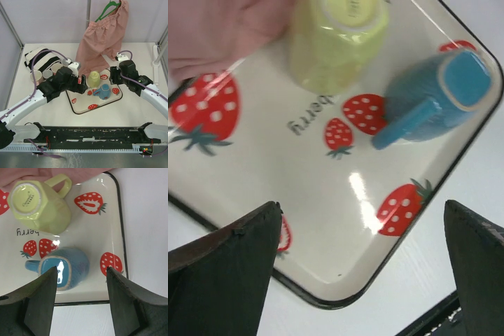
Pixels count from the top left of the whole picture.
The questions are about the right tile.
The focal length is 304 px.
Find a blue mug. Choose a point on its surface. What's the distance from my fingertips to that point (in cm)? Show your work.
Where the fingertips would meet: at (361, 206), depth ≈ 14.9 cm
Blue mug: at (435, 94), depth ≈ 25.5 cm
Forward = object depth - fingertip depth = 25.5 - 14.9 = 10.6 cm
Right of the fingertips ≈ 6.1 cm
Down from the fingertips ≈ -8.1 cm
Straight-line distance = √(forward² + right² + down²) = √(10.6² + 6.1² + (-8.1)²) = 14.7 cm
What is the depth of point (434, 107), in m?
0.257
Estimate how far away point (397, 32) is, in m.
0.348
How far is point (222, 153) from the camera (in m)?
0.294
